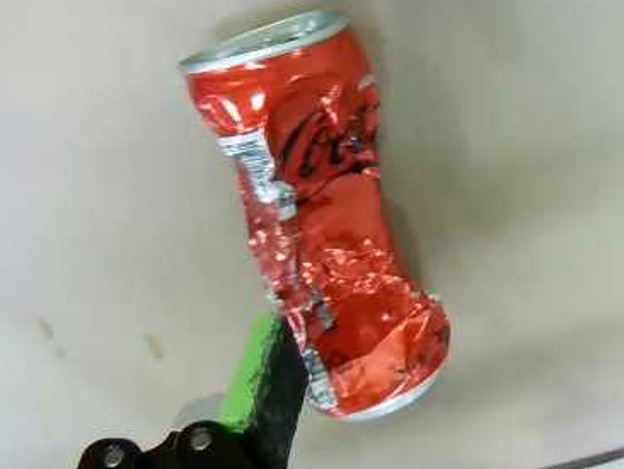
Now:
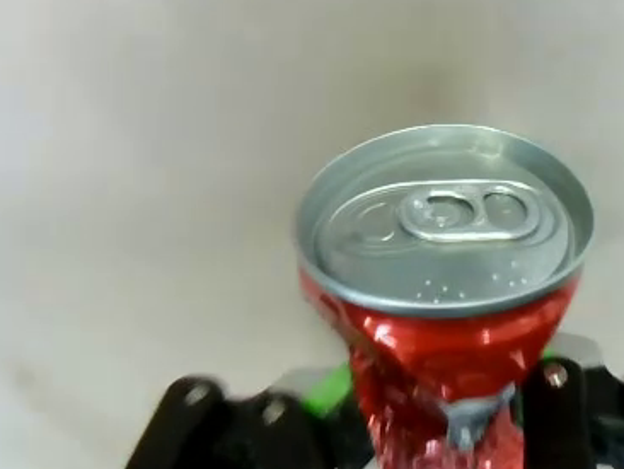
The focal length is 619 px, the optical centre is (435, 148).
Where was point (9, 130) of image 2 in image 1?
[24, 101]
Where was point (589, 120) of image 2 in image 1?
[463, 30]
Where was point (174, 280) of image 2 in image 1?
[155, 211]
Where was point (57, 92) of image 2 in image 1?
[57, 65]
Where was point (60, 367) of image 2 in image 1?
[75, 309]
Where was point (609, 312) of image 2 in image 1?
[526, 212]
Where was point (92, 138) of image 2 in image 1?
[85, 98]
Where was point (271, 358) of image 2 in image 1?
[240, 277]
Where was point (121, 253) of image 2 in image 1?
[114, 192]
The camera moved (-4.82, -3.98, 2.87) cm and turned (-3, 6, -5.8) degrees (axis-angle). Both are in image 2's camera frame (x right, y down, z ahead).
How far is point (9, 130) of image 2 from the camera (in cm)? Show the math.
In image 1: (24, 101)
Lens distortion: too large to triangulate
Depth by eye ≈ 15.5 cm
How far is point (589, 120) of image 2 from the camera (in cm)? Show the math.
In image 1: (463, 30)
Lens distortion: small
Corrected for the turn = (463, 30) rotated by (3, -6, 5.8) degrees = (412, -4)
Disparity in x = 412 − 589 = -177 px
Pixels from centre = 412 − 435 = -23 px
Depth = (focal length × move right − pixels from centre × move ahead) ÷ disparity = (619 × (-4.82) − (-23) × 2.87) ÷ (-177) = (-2983.58 − (-66.01)) ÷ (-177) = -2917.57 ÷ (-177) = 16.5 cm
